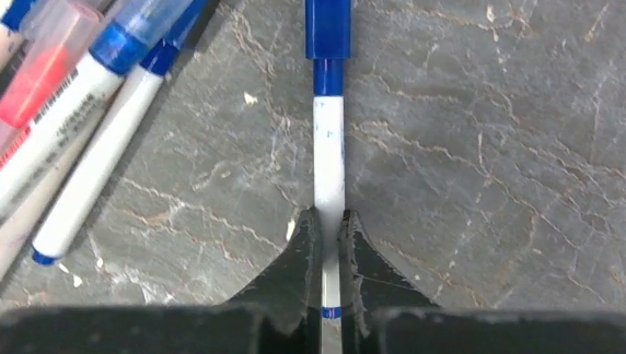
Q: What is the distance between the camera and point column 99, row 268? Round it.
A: approximately 16 cm
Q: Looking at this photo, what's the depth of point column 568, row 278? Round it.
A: approximately 16 cm
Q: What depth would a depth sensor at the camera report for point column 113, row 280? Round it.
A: approximately 16 cm
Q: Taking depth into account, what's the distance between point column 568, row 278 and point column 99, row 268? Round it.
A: approximately 16 cm
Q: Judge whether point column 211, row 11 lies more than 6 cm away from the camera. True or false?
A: true
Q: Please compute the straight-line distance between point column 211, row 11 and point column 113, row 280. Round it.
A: approximately 9 cm
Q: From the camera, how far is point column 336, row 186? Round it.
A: approximately 14 cm
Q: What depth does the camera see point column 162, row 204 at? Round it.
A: approximately 16 cm
